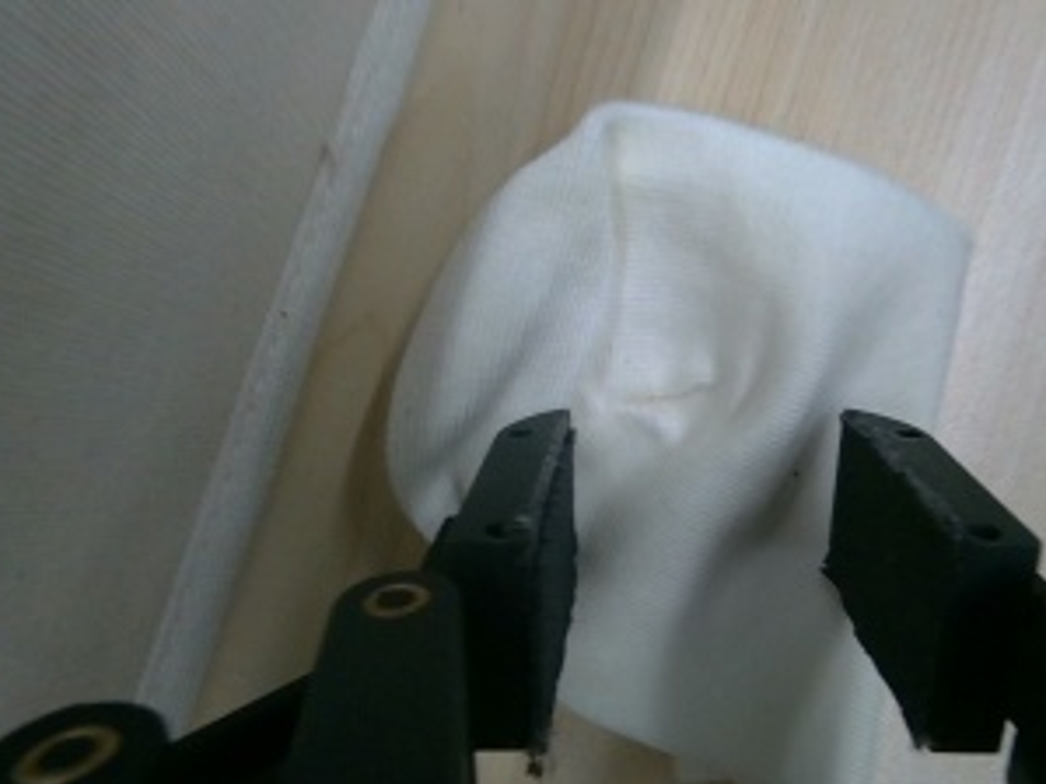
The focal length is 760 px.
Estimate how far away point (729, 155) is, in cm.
9.6
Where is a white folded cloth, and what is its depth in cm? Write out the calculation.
Pixel: (687, 400)
Edges: (606, 725), (719, 120)
Size in pixels = √((719 − 606)² + (725 − 120)²) = 615 px
True size ≈ 7.9 cm
Depth = focal length × true size ÷ size in pixels = 760 × 7.9 ÷ 615 = 9.8 cm
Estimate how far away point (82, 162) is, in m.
0.069
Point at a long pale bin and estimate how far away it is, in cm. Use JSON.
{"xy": [78, 264], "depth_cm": 7.2}
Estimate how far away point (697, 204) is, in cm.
9.7
